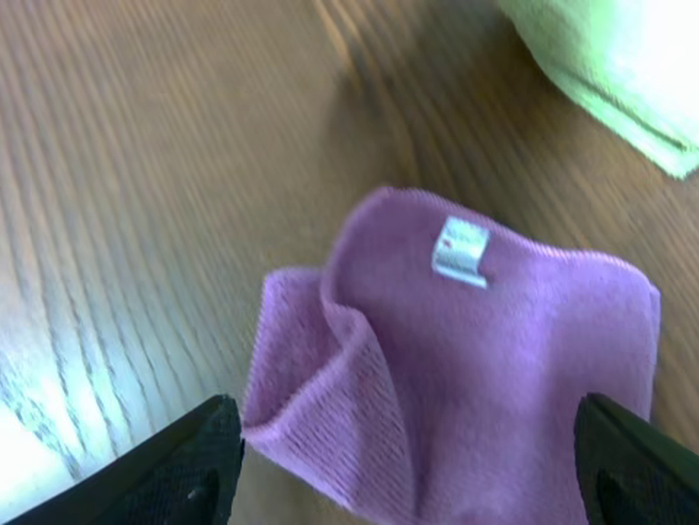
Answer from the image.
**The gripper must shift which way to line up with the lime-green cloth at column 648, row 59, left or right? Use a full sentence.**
For alignment with the lime-green cloth at column 648, row 59, the direction of travel is right.

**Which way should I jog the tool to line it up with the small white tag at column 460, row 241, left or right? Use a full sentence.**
Horizontally, the small white tag at column 460, row 241 is offset from the gripper to the right.

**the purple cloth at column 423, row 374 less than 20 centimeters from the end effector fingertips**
Yes

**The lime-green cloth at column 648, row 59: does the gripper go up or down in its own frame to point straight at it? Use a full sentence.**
In the gripper's own frame, pointing straight at the lime-green cloth at column 648, row 59 requires the gripper to move up.

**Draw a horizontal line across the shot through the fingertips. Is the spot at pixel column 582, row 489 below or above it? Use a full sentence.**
The spot at pixel column 582, row 489 appears below the fingertips in the shot.

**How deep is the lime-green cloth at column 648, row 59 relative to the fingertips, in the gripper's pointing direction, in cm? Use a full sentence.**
The axial distance from the jaws to the lime-green cloth at column 648, row 59 is 21.3 centimeters.

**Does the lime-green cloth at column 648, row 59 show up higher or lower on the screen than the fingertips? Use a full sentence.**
In the camera image, the lime-green cloth at column 648, row 59 appears higher than the fingertips.

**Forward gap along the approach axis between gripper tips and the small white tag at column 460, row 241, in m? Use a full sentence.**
The approach depth from the fingertips to the small white tag at column 460, row 241 is about 0.114 meters.

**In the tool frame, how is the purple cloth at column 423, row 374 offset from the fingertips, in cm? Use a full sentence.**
The fingertips will meet the purple cloth at column 423, row 374 after a gripper-frame move of 0.8 centimeters to the right, 4.6 centimeters down and 7.8 centimeters forward.

